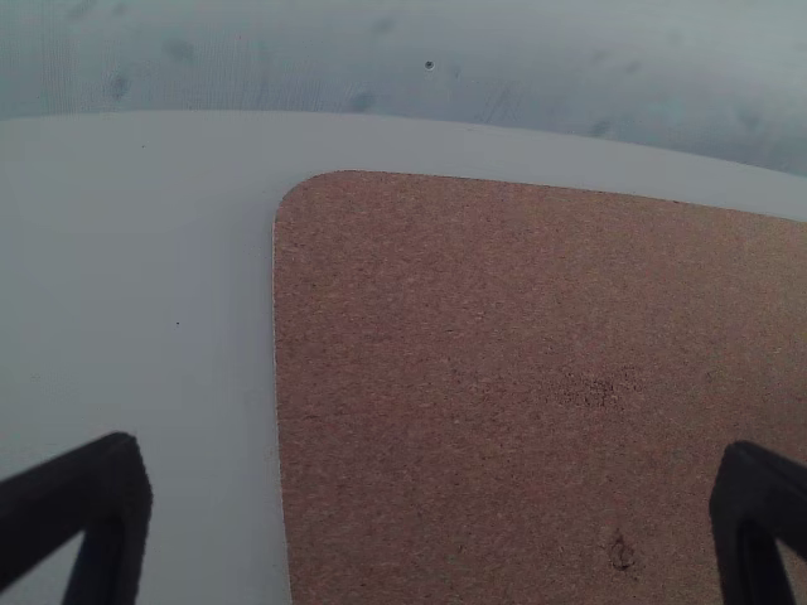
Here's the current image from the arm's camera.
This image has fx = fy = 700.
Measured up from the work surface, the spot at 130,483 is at 13.0 centimetres.
